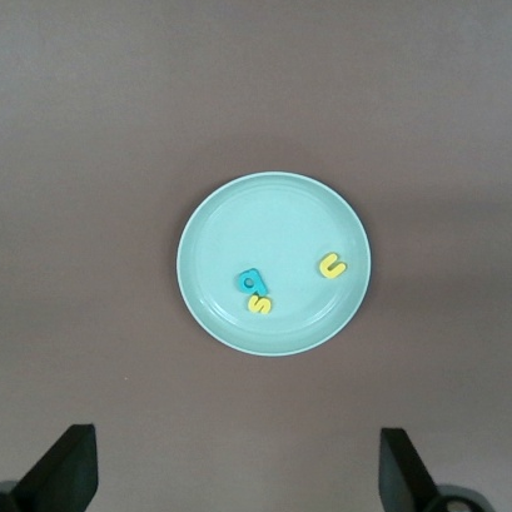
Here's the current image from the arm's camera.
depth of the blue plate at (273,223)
approx. 50.3 cm

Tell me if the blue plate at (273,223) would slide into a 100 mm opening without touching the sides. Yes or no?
no

